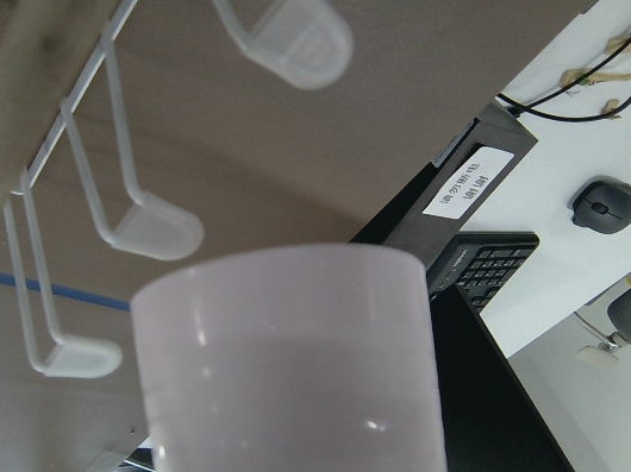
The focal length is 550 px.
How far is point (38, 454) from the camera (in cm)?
55.2
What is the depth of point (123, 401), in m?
0.53
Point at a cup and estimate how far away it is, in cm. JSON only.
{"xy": [286, 358], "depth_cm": 11.0}
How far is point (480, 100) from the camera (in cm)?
37.5
